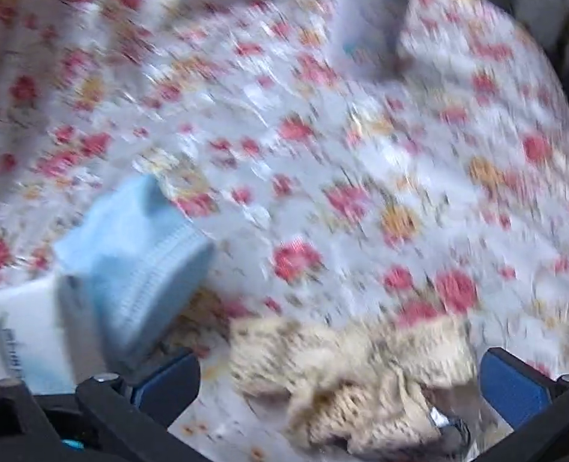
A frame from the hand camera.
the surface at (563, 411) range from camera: 6.6 centimeters
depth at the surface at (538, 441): 5.9 centimeters
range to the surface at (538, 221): 25.6 centimeters
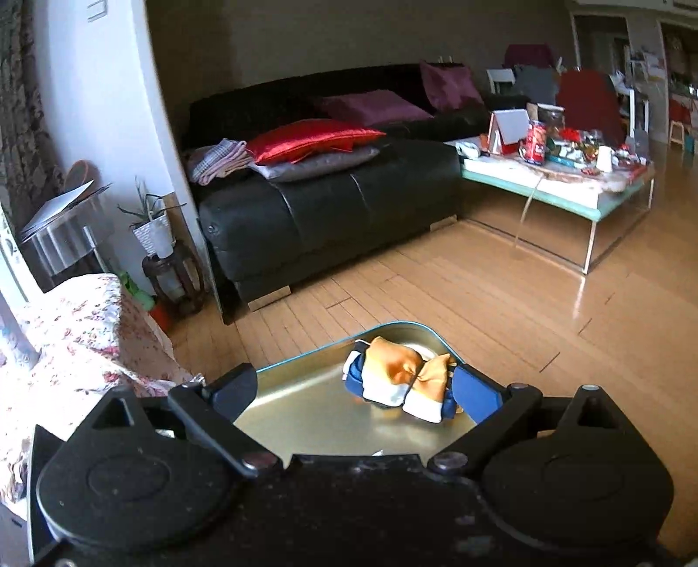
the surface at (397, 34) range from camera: 218.5 centimeters
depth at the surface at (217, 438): 6.1 centimeters
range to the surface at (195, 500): 4.1 centimeters
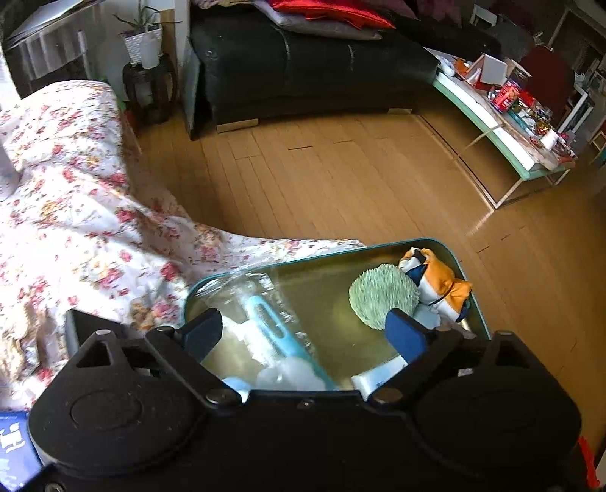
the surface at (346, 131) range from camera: 102.3 centimeters
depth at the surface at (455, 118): 128.6 centimeters
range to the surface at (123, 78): 68.9 centimeters
